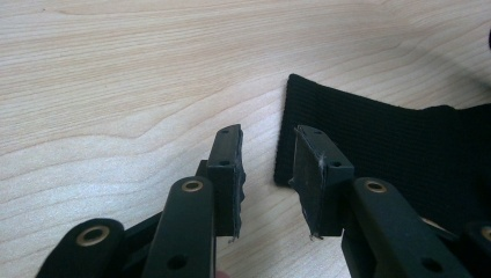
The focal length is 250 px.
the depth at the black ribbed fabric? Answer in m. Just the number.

0.150

